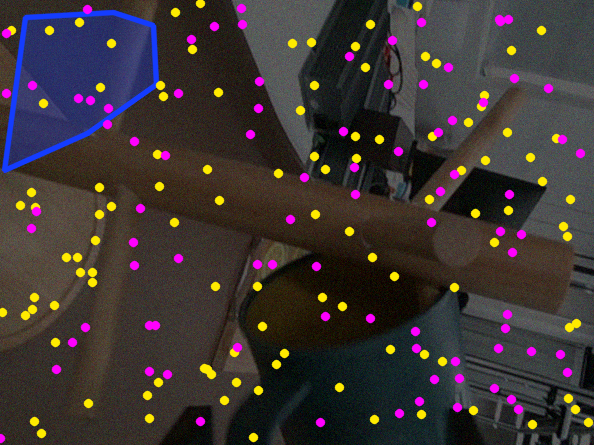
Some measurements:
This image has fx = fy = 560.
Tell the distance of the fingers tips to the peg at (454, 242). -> 6.8 centimetres
